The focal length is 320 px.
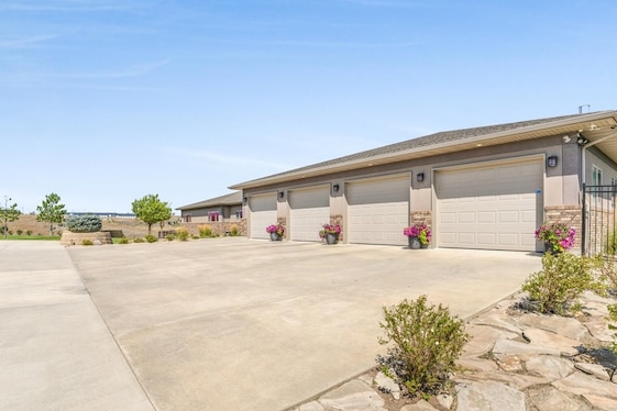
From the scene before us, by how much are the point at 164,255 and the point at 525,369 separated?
10.4 meters

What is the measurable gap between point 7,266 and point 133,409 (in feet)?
30.2

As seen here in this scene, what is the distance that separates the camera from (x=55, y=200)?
3146 centimetres

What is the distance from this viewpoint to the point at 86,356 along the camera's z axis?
8.92 feet

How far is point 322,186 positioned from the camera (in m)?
14.7

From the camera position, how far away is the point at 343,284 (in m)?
5.57

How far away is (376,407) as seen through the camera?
2018 millimetres

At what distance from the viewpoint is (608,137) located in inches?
330

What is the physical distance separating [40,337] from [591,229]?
12.0m

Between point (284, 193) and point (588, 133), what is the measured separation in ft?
38.4

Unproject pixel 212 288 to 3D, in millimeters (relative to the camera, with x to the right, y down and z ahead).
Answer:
(-1670, 1446, 5381)

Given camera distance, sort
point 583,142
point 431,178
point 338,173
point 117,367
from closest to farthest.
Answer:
1. point 117,367
2. point 583,142
3. point 431,178
4. point 338,173

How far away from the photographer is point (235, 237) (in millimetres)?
20297

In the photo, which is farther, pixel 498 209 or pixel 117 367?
pixel 498 209

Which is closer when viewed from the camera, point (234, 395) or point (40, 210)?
point (234, 395)

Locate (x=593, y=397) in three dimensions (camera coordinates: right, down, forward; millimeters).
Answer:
(1867, 1267, 2167)

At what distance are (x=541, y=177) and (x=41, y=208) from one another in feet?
133

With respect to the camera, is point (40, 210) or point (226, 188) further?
point (40, 210)

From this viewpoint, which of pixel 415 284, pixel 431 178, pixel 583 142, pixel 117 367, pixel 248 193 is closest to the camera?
pixel 117 367

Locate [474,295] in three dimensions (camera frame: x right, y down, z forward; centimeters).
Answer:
(238, 130, 468)

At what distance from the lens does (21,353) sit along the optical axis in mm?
2763

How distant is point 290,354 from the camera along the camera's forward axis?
2.74 meters

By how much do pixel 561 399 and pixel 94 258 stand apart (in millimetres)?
11813
